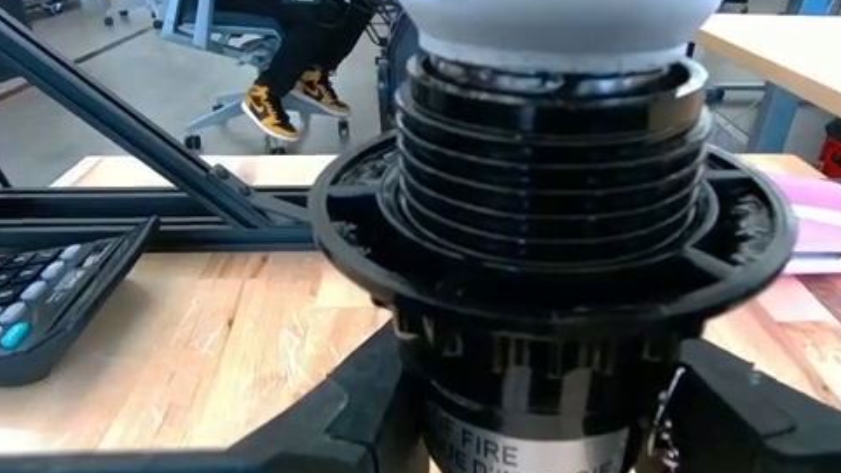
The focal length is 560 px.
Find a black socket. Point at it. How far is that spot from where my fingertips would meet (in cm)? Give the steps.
Where the fingertips would meet: at (523, 334), depth ≈ 10.9 cm
Black socket: at (548, 180), depth ≈ 6.2 cm
Forward = object depth − fingertip depth = 6.2 − 10.9 = -4.7 cm
Right of the fingertips ≈ -0.2 cm
Down from the fingertips ≈ -2.5 cm
Straight-line distance = √(forward² + right² + down²) = √((-4.7)² + (-0.2)² + (-2.5)²) = 5.3 cm
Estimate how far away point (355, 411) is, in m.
0.07
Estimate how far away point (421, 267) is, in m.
0.07
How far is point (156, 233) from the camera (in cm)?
37.5
